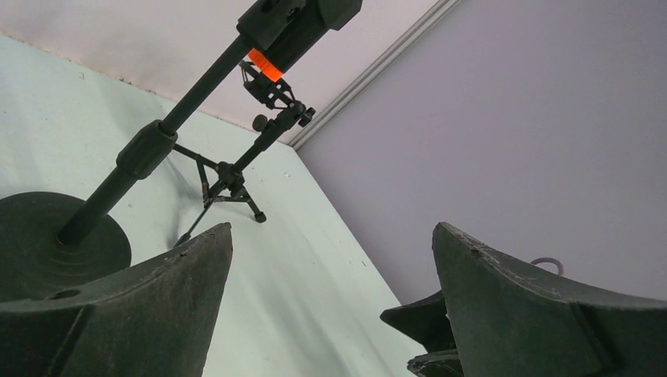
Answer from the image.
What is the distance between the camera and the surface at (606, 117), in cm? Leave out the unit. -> 72.5
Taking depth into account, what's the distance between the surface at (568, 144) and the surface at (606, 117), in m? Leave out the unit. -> 0.090
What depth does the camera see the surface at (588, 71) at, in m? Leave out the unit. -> 0.746
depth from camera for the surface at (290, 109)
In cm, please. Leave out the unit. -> 41.7
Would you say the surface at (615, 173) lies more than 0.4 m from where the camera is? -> Yes.
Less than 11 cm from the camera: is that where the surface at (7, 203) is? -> No.
